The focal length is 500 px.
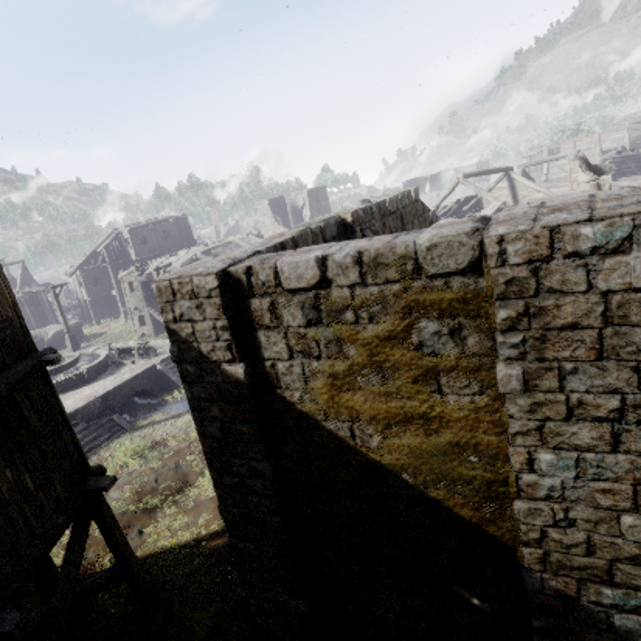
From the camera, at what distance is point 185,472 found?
18.0 meters

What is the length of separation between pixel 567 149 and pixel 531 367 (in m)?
61.5

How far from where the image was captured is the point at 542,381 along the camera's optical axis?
17.5 feet

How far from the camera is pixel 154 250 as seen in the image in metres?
46.6

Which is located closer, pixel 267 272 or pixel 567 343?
pixel 567 343

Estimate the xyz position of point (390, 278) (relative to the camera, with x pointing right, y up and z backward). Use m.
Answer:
(0.78, 0.48, -6.00)

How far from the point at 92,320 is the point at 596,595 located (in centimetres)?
5208

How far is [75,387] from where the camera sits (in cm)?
2454

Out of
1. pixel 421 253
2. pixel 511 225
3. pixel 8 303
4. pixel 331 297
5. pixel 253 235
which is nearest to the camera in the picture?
pixel 511 225

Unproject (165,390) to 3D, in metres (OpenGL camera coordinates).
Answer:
(-8.48, -3.80, -26.03)

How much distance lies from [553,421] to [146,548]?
12.6 m

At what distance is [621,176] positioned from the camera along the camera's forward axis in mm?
49665

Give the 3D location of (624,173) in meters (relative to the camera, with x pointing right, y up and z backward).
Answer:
(26.48, 12.93, -48.95)

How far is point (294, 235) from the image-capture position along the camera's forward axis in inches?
363

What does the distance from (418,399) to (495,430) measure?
91cm

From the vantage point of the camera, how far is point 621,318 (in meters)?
4.89

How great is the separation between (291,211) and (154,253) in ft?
65.4

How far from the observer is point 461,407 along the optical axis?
6153 mm

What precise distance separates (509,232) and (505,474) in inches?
115

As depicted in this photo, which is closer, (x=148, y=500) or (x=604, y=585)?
(x=604, y=585)

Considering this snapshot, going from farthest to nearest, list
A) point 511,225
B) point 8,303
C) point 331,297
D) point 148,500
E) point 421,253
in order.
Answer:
point 148,500, point 8,303, point 331,297, point 421,253, point 511,225

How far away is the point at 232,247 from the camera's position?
130 ft

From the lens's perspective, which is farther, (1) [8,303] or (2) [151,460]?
(2) [151,460]
